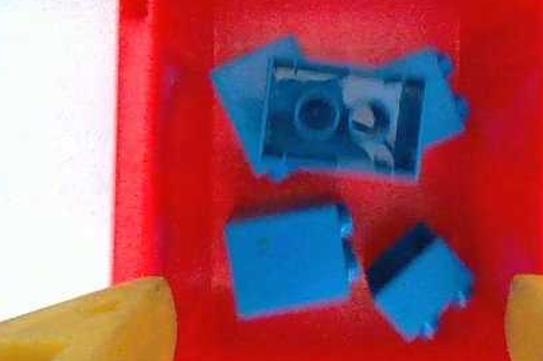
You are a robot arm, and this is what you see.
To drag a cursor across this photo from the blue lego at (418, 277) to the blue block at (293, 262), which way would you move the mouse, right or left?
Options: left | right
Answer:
left
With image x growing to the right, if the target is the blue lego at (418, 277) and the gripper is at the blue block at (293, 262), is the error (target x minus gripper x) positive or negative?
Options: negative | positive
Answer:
positive
